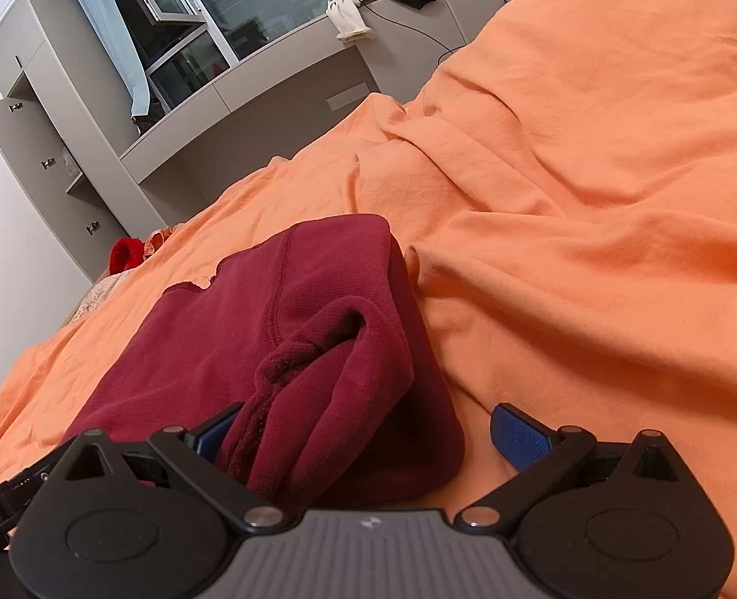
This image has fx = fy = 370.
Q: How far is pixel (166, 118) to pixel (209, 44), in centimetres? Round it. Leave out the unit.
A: 86
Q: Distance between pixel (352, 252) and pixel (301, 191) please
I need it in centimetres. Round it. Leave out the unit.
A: 31
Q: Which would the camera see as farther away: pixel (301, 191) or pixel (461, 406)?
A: pixel (301, 191)
